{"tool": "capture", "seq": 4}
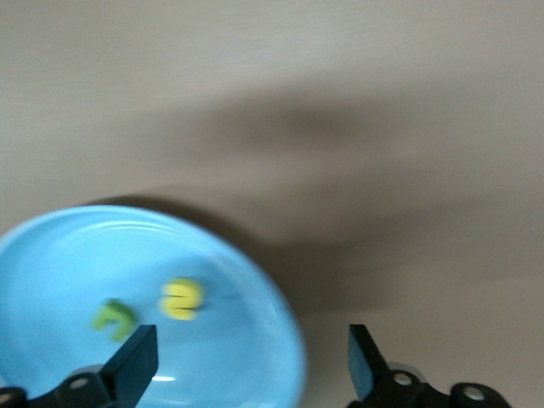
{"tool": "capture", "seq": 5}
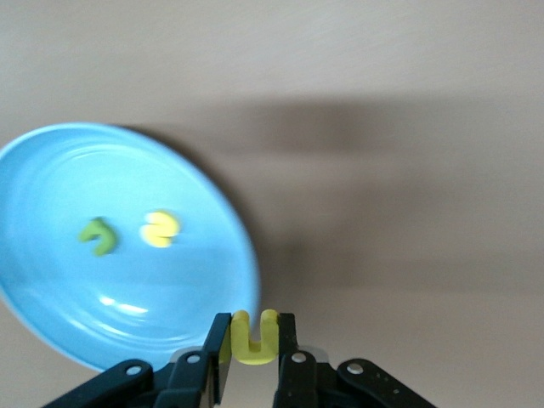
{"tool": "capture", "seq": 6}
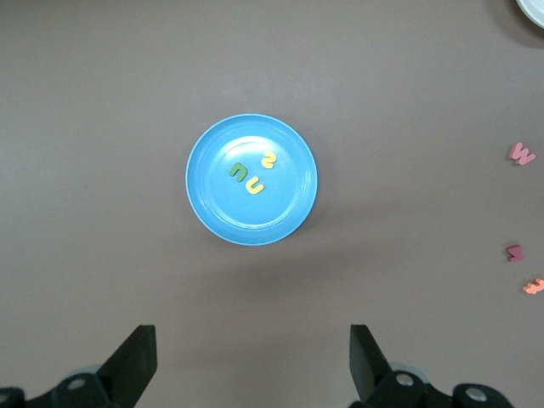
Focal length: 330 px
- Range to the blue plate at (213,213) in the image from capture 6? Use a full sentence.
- The z-distance from the camera to the blue plate at (213,213) in the image from capture 6 is 20.1 inches.
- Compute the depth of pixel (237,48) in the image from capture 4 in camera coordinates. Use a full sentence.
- The z-distance from the camera to pixel (237,48) in the image from capture 4 is 6.2 inches.
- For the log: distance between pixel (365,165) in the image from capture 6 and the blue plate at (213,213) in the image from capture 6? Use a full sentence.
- Measured in 3D, the distance from pixel (365,165) in the image from capture 6 to the blue plate at (213,213) in the image from capture 6 is 9.7 inches.
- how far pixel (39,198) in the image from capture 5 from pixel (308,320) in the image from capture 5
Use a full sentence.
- Measured in 3D, the distance from pixel (39,198) in the image from capture 5 to pixel (308,320) in the image from capture 5 is 8.3 inches.
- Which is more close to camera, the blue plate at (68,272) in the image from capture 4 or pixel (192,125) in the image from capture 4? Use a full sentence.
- From the camera's viewpoint, the closer of the blue plate at (68,272) in the image from capture 4 and pixel (192,125) in the image from capture 4 is pixel (192,125) in the image from capture 4.
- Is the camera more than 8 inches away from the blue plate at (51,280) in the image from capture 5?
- Yep
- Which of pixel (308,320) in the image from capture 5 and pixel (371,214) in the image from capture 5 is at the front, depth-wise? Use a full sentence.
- Of pixel (308,320) in the image from capture 5 and pixel (371,214) in the image from capture 5, the lower depth value goes to pixel (371,214) in the image from capture 5.
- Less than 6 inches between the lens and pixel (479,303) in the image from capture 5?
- Nope
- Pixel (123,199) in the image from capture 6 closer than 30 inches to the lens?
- Yep
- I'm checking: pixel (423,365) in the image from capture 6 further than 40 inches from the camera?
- Nope
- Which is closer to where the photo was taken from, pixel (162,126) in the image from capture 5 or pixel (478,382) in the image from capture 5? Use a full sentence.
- Checking pixel (162,126) in the image from capture 5 against pixel (478,382) in the image from capture 5, the one with less depth is pixel (162,126) in the image from capture 5.
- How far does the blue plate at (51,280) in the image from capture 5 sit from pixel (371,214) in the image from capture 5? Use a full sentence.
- Going straight from pixel (371,214) in the image from capture 5 to the blue plate at (51,280) in the image from capture 5 covers 9.5 inches.
